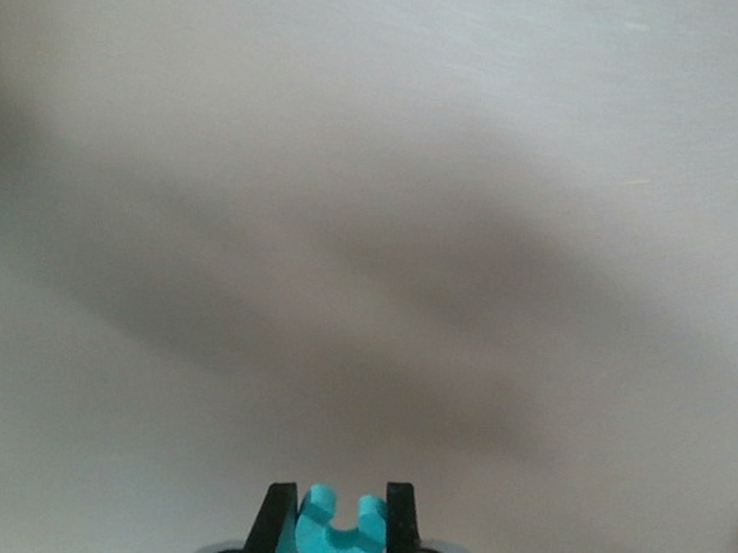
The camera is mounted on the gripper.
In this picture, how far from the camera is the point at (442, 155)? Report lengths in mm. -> approx. 189 mm
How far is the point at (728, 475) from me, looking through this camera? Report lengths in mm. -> approx. 203 mm
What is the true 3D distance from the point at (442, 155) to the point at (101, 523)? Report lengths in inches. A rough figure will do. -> approx. 8 in
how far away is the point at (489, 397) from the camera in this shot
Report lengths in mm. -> approx. 209 mm
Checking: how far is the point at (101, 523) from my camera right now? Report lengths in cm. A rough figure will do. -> approx. 25 cm
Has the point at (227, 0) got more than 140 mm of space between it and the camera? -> yes
